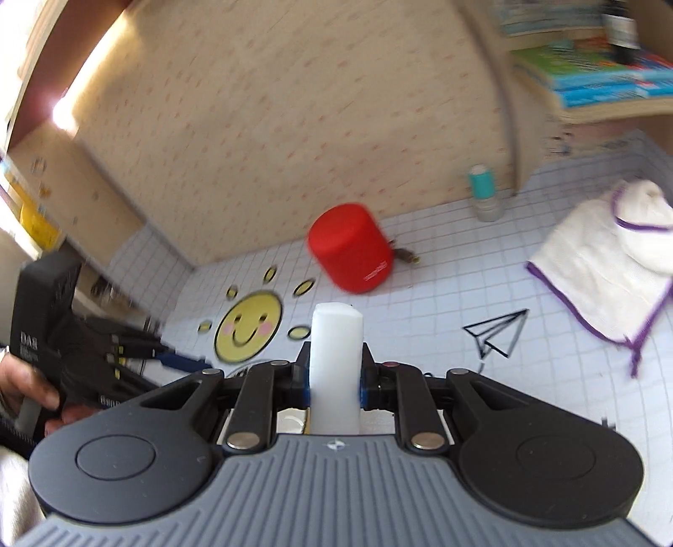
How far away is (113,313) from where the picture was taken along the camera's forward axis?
0.609 meters

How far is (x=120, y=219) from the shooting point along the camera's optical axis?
473mm

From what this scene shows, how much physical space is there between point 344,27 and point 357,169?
17.9cm

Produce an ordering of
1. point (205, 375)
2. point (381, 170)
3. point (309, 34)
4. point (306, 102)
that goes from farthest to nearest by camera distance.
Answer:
point (381, 170) > point (306, 102) > point (309, 34) > point (205, 375)

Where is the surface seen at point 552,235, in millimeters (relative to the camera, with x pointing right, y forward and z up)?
(214, 258, 39)

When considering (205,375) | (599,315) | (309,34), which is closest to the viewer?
(205,375)

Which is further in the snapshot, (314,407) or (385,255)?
(385,255)

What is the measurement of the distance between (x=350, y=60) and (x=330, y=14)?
0.057 metres

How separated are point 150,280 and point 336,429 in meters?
0.550

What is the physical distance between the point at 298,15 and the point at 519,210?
32.3 centimetres

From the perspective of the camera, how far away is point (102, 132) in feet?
1.207

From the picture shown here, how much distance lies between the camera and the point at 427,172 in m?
0.363

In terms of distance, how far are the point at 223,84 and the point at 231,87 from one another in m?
0.010

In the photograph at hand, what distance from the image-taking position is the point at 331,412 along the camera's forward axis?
0.314 feet

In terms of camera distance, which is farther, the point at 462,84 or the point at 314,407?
the point at 462,84

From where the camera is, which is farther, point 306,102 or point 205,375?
point 306,102

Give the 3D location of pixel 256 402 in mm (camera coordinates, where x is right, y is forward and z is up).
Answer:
(-19, 70, -31)

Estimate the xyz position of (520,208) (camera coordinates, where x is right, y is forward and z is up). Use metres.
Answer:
(0.216, 0.320, 0.078)

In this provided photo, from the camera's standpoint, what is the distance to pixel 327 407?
0.096m

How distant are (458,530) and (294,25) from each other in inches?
14.37

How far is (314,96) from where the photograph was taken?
1.012ft

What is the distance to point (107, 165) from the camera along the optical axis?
42.1 cm

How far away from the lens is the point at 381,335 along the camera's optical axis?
12.05 inches
